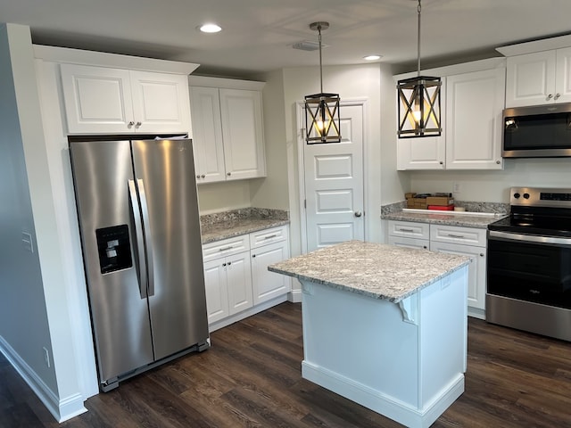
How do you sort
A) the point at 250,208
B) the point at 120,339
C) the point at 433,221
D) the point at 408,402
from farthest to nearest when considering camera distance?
the point at 250,208 > the point at 433,221 > the point at 120,339 > the point at 408,402

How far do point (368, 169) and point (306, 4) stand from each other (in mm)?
2104

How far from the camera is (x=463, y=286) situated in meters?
2.68

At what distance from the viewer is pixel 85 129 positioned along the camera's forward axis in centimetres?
279

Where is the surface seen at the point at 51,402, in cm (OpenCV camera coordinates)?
(-159, 128, 281)

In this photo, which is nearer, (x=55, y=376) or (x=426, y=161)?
(x=55, y=376)

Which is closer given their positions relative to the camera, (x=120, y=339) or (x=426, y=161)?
(x=120, y=339)

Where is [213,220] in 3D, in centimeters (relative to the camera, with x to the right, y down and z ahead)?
(-77, 7, 443)

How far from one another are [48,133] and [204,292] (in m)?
1.66

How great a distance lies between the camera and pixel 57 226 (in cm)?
267

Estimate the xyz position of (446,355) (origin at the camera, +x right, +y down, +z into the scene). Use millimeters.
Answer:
(998, 876, 2562)

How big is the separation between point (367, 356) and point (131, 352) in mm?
1706

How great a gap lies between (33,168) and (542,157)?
386 centimetres

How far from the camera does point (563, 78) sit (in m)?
3.35

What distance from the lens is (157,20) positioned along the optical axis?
2.52 metres

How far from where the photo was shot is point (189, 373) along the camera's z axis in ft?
10.4

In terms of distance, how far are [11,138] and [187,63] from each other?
1.37 metres

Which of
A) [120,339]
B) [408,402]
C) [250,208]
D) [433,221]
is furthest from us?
[250,208]

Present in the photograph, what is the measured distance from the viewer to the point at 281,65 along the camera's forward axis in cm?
405

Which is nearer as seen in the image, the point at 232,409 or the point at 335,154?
the point at 232,409

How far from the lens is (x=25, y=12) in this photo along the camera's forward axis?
2256 millimetres

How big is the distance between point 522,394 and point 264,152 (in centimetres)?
314

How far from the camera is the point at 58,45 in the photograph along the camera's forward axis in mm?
2936
